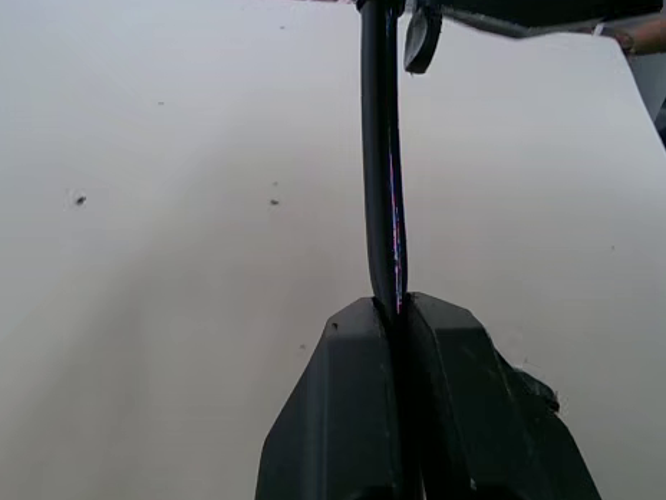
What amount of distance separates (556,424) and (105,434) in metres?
0.143

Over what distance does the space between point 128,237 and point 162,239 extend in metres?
0.015

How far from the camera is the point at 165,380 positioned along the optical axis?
0.184 metres

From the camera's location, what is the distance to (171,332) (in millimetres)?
200

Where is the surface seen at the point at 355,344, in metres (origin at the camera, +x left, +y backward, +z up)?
(-0.003, -0.073, -0.012)

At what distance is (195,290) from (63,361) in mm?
52

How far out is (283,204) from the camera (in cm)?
26.8

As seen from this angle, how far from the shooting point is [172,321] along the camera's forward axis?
205 mm

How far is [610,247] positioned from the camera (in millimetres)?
257

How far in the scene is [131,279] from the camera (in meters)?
0.222

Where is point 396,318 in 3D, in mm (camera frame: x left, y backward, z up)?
(-10, -93, -11)

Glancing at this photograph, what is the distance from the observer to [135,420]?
17.2 centimetres

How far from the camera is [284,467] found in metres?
0.062

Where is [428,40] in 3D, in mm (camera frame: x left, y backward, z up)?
(-20, -118, 43)

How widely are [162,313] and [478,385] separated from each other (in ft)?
0.528

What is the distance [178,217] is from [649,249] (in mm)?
215

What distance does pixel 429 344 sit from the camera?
0.248 ft
